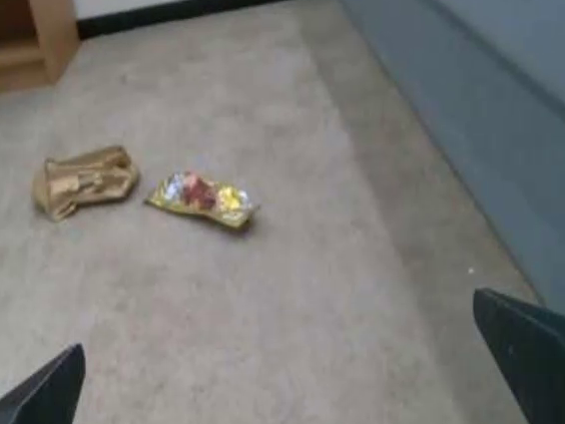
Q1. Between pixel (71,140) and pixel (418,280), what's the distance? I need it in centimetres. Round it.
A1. Roughly 73 centimetres.

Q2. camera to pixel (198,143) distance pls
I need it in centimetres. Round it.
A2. It's about 91 centimetres away.

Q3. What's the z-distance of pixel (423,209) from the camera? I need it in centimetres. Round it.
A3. It's about 70 centimetres away.

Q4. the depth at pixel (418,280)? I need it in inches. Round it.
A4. 23 inches.

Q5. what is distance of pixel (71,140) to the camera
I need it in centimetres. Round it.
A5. That's 99 centimetres.

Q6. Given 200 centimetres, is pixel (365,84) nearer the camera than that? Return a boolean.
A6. true

